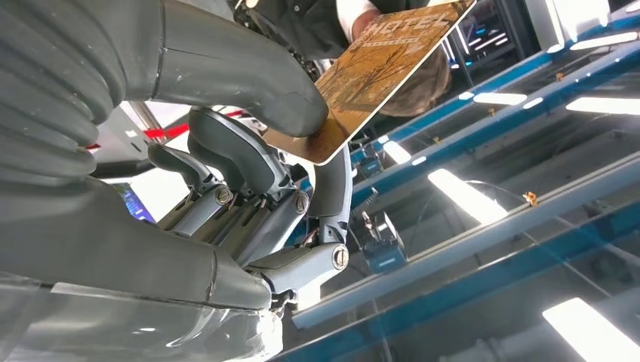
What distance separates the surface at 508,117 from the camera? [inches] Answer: about 157.4 inches
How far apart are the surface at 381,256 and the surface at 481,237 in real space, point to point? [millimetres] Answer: about 817 millimetres
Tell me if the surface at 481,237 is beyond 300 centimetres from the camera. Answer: no
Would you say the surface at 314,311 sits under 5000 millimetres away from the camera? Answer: yes
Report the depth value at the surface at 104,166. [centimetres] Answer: about 124.3 centimetres
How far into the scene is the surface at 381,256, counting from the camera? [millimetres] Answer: about 2262 millimetres
